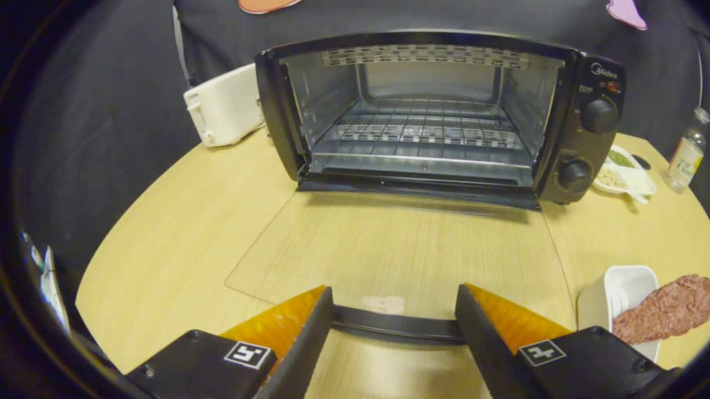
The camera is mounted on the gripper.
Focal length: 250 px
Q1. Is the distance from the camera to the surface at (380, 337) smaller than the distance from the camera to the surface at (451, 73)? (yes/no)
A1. yes

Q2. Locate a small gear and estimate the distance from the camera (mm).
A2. small gear not visible

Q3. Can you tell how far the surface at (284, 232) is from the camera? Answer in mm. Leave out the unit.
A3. 277

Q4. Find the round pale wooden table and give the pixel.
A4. (200, 220)

